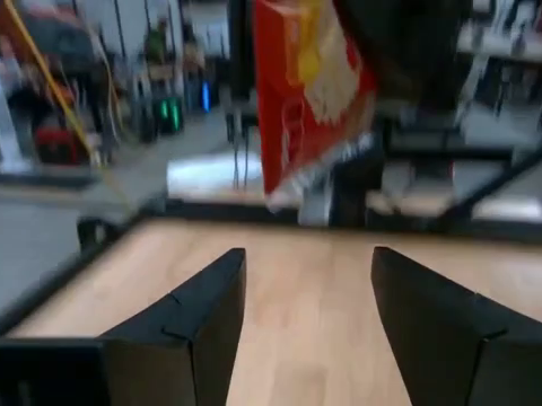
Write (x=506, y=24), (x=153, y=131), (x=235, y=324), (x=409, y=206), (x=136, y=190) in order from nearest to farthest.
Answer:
(x=235, y=324) < (x=506, y=24) < (x=409, y=206) < (x=136, y=190) < (x=153, y=131)

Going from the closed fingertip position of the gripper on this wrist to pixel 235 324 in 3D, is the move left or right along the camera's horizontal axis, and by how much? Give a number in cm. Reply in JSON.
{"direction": "left", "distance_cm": 2.1}

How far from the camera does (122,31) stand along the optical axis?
4582 mm

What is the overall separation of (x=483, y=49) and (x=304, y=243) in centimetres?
40.9

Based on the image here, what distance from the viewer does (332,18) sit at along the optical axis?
0.167m

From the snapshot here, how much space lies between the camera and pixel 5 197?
3.147 m

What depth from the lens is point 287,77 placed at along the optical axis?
0.162 m

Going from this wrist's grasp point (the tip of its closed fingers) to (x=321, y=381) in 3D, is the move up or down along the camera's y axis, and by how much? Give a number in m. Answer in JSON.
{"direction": "down", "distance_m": 0.145}

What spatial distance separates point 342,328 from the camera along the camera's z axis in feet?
1.302

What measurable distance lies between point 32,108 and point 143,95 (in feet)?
4.099

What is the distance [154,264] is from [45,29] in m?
4.308

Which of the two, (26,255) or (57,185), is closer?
(26,255)

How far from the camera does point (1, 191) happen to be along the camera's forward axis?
3.277 meters

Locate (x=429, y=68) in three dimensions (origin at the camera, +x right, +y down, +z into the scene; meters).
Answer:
(0.090, -0.076, 0.204)

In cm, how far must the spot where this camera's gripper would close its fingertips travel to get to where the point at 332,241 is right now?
47.7

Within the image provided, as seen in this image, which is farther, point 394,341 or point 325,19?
point 325,19

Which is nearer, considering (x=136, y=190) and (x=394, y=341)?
(x=394, y=341)

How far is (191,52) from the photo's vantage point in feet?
16.837

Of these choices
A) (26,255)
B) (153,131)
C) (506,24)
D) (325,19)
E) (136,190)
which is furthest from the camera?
(153,131)

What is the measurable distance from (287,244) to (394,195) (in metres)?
0.251

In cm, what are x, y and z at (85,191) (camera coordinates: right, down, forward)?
(-162.6, -10.3, 321.9)

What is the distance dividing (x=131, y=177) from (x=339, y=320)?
342.9cm

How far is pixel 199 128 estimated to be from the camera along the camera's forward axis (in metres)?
5.350

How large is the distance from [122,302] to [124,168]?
3.604 m

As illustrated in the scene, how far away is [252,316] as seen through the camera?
16.58 inches

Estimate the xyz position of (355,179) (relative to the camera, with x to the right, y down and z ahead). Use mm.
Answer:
(134, -37, 583)

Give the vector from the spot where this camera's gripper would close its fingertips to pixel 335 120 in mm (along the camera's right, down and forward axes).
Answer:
(22, -64, 85)
